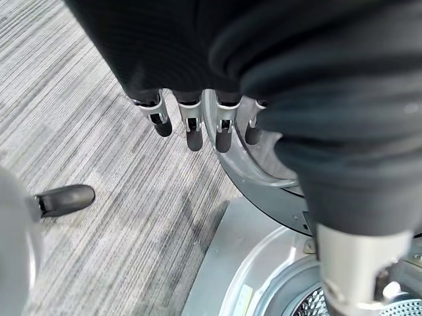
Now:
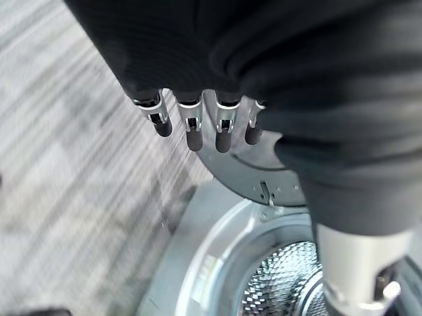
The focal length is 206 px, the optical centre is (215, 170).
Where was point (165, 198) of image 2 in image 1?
[196, 216]
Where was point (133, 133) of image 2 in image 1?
[163, 154]
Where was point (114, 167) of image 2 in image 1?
[147, 188]
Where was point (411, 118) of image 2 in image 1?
on the gripper
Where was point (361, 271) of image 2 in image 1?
on the gripper
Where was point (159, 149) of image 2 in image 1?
[189, 166]
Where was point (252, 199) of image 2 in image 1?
[291, 227]
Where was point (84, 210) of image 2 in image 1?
[121, 232]
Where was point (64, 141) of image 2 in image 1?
[101, 167]
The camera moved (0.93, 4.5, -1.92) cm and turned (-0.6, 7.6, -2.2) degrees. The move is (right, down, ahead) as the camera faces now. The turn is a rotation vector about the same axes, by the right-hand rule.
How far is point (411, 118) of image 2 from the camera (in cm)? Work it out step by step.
Match in image 1: it moves with the camera, so can't triangulate
Estimated depth ≈ 4.4 cm
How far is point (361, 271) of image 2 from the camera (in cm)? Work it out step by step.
Match in image 1: it moves with the camera, so can't triangulate
Estimated depth ≈ 6.5 cm
